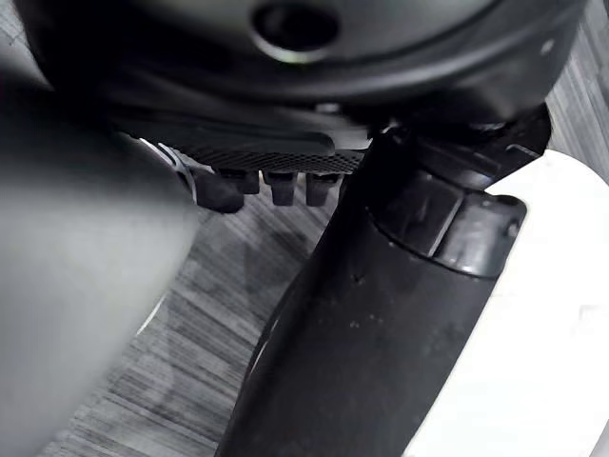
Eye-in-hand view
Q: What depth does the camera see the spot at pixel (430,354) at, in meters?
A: Estimated at 0.064 meters.
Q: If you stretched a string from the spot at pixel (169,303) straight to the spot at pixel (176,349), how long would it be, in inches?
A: That's roughly 4.4 inches.
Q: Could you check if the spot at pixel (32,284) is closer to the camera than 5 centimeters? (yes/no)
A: No
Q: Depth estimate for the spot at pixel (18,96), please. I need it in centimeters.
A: I'd estimate 7.3 centimeters.
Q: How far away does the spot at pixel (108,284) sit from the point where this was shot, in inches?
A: Approximately 3.5 inches.
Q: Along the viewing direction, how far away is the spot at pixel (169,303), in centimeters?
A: 61.2 centimeters.
